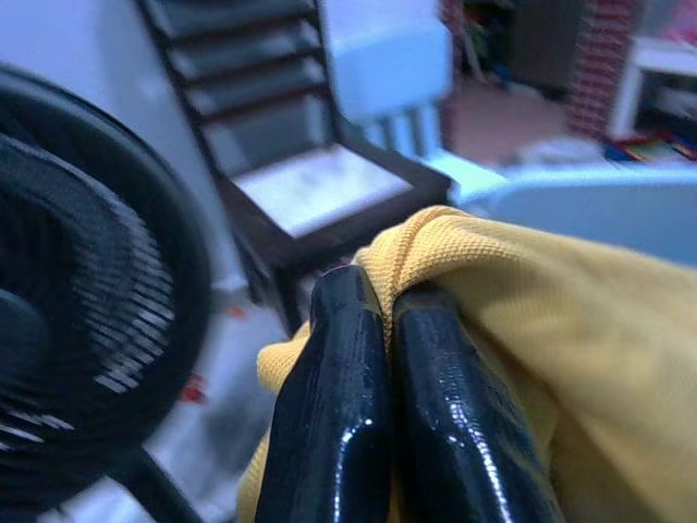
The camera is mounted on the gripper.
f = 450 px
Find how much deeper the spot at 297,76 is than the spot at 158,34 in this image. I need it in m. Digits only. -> 0.214
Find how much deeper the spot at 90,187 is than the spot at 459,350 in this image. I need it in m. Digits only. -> 0.168
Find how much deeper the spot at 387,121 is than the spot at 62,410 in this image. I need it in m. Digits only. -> 0.916
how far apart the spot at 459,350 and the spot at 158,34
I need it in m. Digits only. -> 0.963
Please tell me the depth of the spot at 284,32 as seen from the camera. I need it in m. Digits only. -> 0.987
